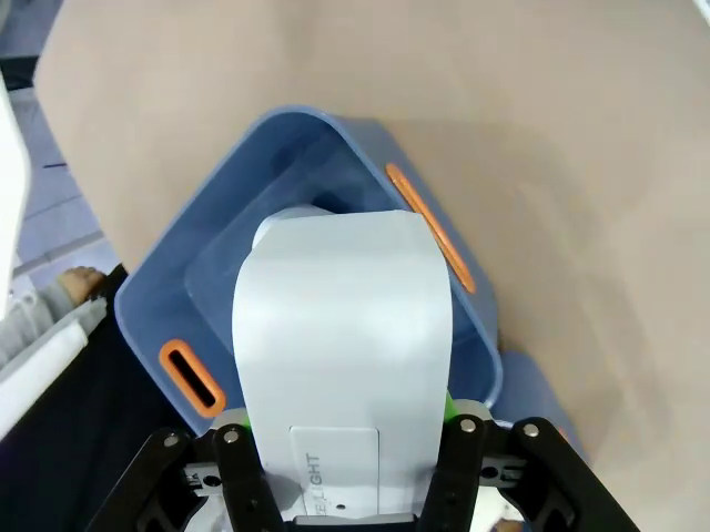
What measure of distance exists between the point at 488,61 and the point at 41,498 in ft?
1.977

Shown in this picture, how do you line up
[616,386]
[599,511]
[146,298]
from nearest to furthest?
[599,511] → [616,386] → [146,298]

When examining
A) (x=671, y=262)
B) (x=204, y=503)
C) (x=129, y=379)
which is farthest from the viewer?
(x=129, y=379)

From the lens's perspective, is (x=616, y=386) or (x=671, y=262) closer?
(x=671, y=262)

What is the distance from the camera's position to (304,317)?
0.080 meters

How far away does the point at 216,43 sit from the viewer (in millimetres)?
291

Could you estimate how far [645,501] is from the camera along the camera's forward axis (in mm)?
286

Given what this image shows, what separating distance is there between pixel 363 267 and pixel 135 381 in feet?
1.634

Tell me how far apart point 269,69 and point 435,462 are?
295mm

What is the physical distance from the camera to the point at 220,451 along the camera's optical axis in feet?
0.314

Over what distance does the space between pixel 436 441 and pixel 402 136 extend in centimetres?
22.1

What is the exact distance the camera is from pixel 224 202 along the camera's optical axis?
27.6 centimetres

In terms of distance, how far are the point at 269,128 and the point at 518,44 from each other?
16.6 cm

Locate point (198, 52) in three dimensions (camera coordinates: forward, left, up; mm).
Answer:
(300, 138, 194)

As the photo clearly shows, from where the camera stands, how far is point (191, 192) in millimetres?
355

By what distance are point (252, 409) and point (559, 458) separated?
0.078 m

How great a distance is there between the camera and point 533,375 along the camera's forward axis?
0.888 feet

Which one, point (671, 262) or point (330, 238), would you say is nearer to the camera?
point (330, 238)

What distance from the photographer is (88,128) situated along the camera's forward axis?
15.25 inches

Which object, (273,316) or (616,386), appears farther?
(616,386)

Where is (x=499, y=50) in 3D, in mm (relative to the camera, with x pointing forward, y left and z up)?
(220, -93, 143)

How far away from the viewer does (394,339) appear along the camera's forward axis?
8.1 cm

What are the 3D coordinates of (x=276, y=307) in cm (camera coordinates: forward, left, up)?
(8.1, 1.6, -0.7)
